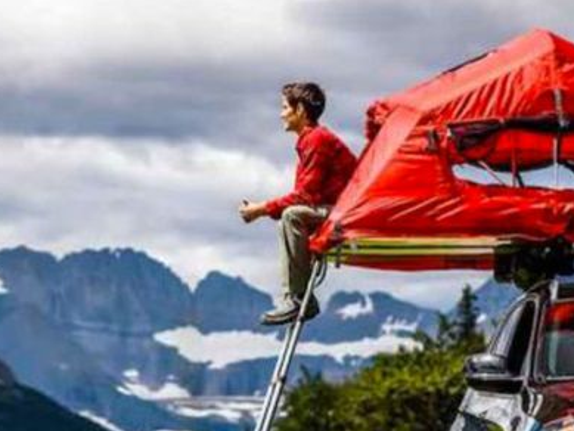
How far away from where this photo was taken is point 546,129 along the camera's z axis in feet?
40.9

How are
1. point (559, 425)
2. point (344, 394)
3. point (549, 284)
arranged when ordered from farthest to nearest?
point (344, 394) → point (549, 284) → point (559, 425)

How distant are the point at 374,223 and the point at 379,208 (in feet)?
0.35

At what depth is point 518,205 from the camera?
1216 centimetres

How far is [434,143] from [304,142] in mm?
1249

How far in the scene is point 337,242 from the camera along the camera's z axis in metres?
12.1

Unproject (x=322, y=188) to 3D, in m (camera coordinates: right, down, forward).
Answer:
(0.26, -0.20, 13.36)

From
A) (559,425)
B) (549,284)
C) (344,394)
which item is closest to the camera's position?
(559,425)

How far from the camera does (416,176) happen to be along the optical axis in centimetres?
1227

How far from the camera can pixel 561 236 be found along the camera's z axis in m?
12.2

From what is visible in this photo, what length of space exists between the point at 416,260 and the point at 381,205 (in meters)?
1.86

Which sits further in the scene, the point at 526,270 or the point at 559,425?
the point at 526,270

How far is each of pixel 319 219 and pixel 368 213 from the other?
1.18m

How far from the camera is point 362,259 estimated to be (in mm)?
12863

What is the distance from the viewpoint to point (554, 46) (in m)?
12.8

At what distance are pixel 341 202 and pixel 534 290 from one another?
146cm

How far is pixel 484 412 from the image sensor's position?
1165cm

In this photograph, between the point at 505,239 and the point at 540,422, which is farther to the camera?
the point at 505,239

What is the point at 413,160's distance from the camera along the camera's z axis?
1236 cm

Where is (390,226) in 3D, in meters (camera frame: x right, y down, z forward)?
(0.68, 0.07, 12.03)

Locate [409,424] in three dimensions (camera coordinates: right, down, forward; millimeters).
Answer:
(4618, 7872, 68651)

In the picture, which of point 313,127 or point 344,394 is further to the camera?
point 344,394

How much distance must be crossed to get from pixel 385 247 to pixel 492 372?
1847 millimetres
